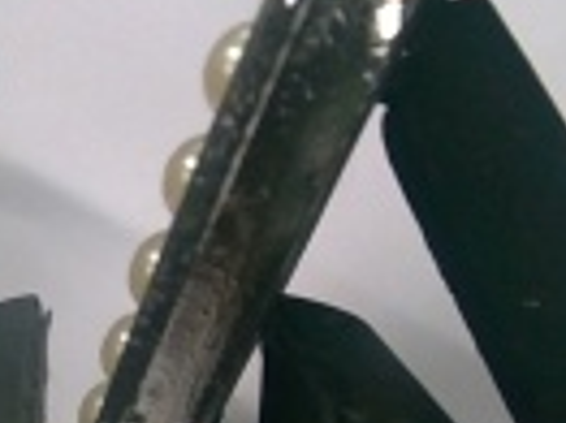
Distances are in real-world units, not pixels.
Q: how far away is the spot at x=274, y=196 from the spot at x=170, y=15
A: Approx. 29.6 centimetres
Q: am i right that the spot at x=563, y=174 is further from camera than the spot at x=105, y=274
A: No
Q: What's the camera's distance to the spot at x=274, y=196?
A: Approx. 7.4 centimetres
Q: Distance between the spot at x=105, y=274 and the spot at x=442, y=183 please
A: Approx. 14.6 centimetres
Q: What's the camera depth reading for the spot at x=170, y=15?
A: Approx. 35.8 centimetres
Q: How far back from the lens is the spot at x=19, y=287?
A: Approx. 24.7 centimetres
Q: depth from camera for the spot at x=442, y=183
A: Approx. 12.2 centimetres
Q: Work out how far the spot at x=88, y=213 is from the camera's viewpoint.
A: Approx. 27.0 centimetres
